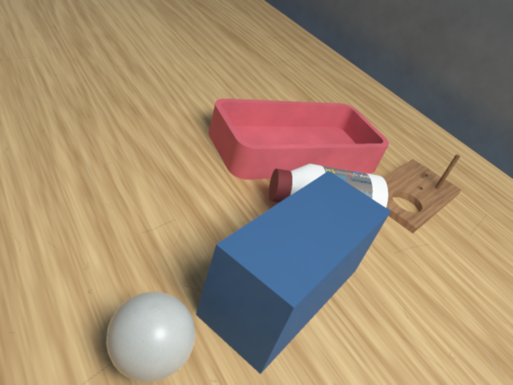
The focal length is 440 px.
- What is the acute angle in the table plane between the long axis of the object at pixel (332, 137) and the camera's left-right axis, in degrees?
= 23
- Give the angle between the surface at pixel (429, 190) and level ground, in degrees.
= 0
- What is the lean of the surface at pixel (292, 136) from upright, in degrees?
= 90
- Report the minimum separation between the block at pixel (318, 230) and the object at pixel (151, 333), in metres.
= 0.020
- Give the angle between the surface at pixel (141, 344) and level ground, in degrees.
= 47
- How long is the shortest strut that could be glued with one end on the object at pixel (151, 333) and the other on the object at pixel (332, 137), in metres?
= 0.185
